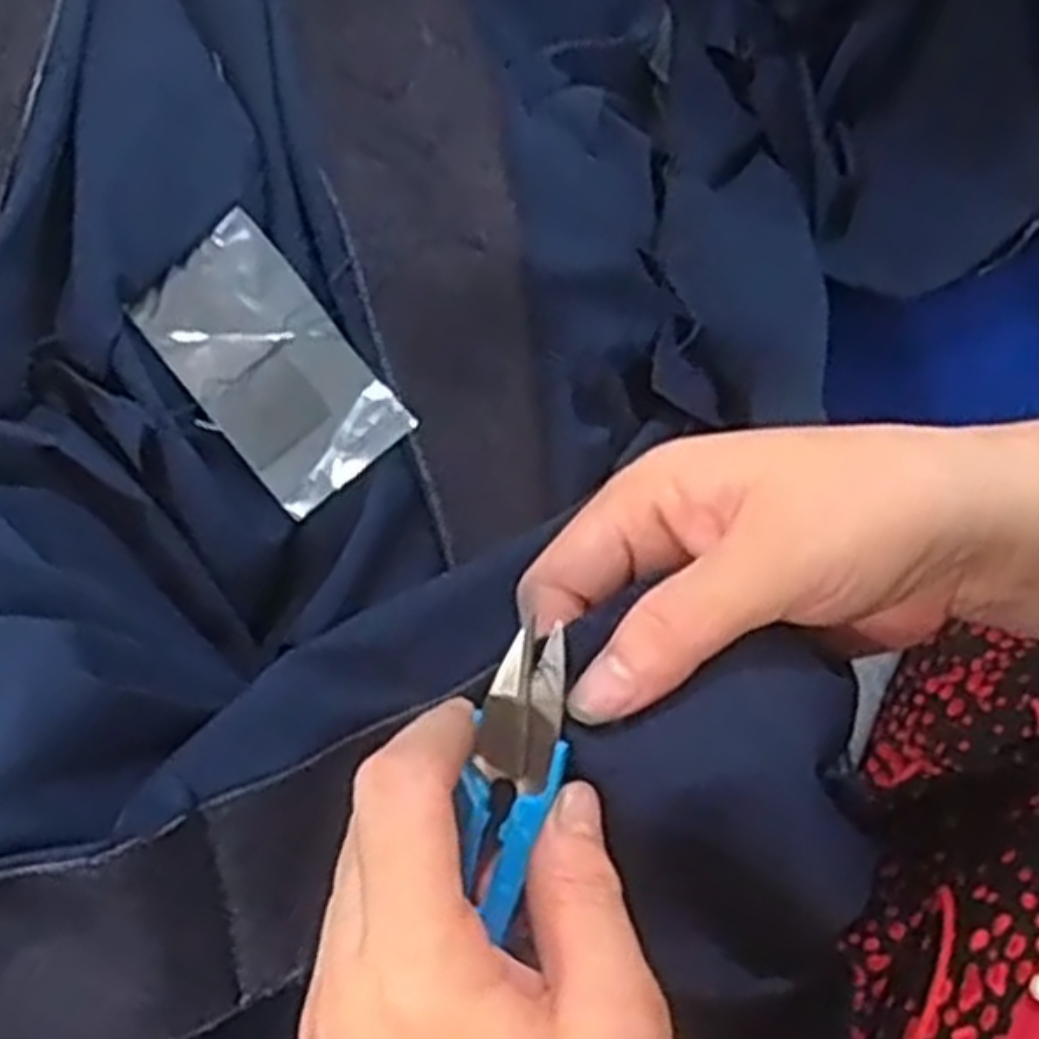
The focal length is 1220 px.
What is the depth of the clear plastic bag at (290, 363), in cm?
40.8
